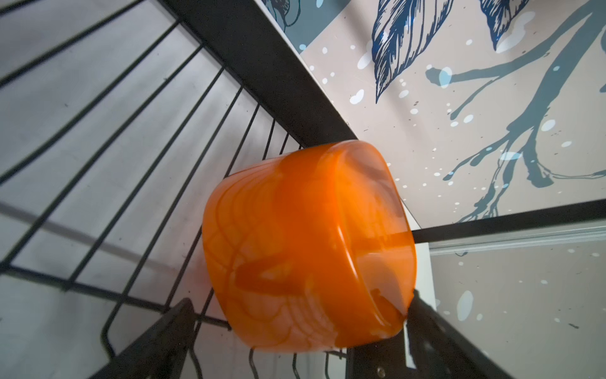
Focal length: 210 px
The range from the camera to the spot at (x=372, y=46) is 13 in.
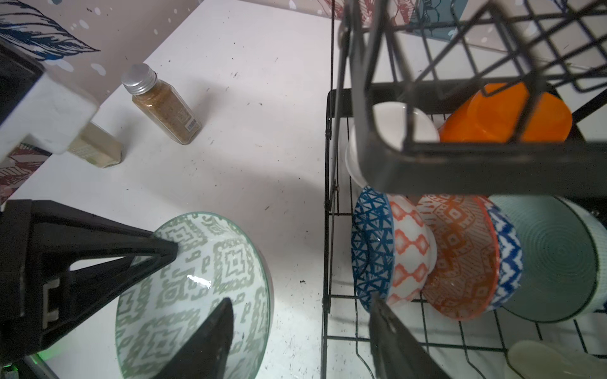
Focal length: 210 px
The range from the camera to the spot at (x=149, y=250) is 6 in.
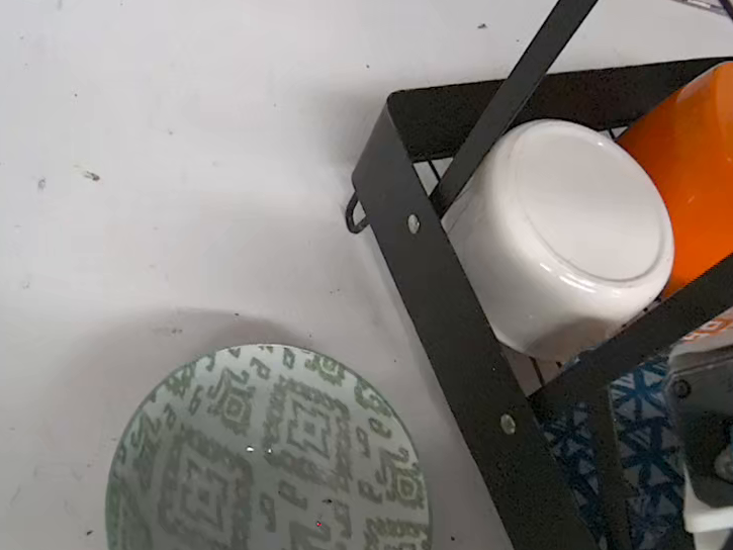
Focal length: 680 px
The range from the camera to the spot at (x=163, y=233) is 13 in.
